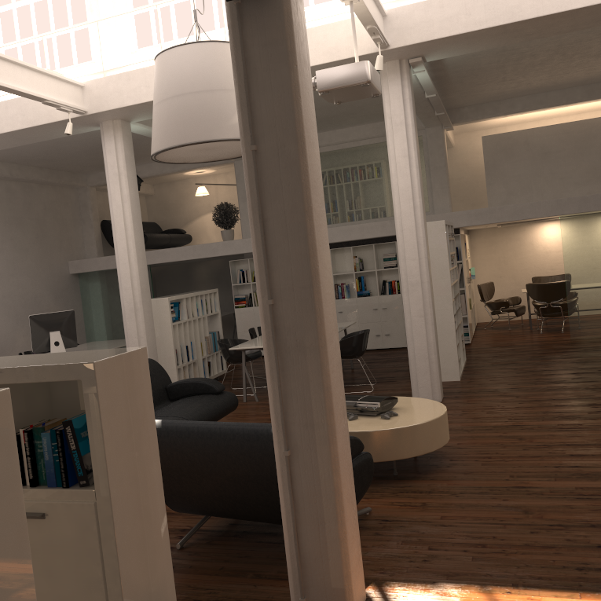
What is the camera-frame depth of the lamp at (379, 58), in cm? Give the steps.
Opposite edges: (380, 42), (377, 71)
Actual size across the line of sight: about 37.9 cm
Size in pixels = sqrt((380 - 377)^2 + (71 - 42)^2) = 29 px
Focal length: about 700 px
Depth = focal length * actual size / size in pixels = 700 * 37.9 / 29 = 914.8 cm
